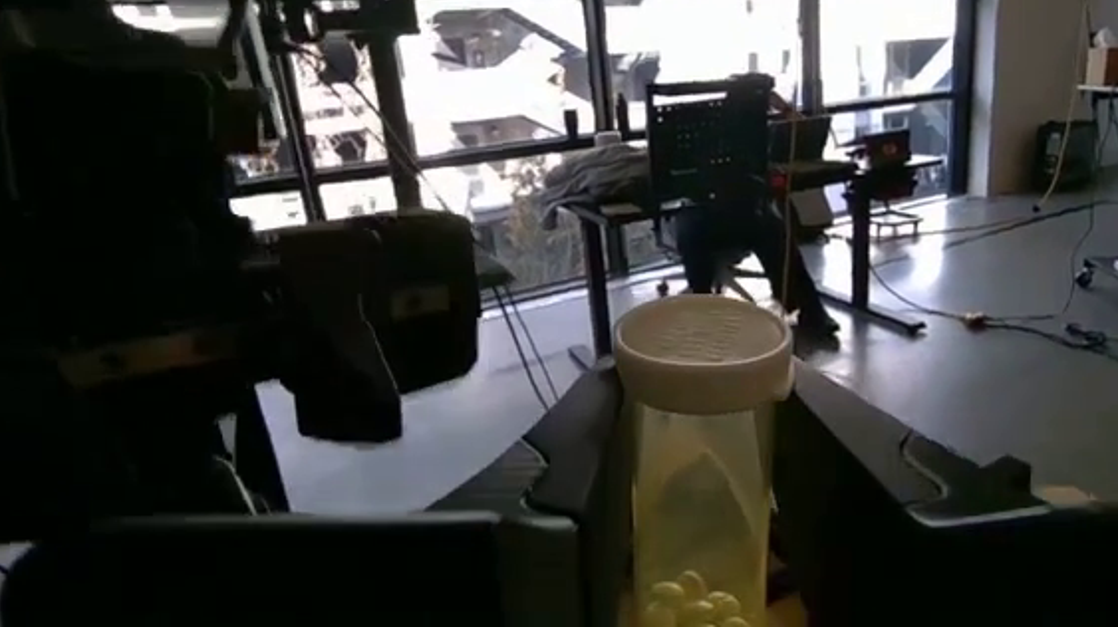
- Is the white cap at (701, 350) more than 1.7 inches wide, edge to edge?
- No.
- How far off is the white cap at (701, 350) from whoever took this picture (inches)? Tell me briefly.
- Along the camera's viewing axis, the white cap at (701, 350) is 3.4 inches out.
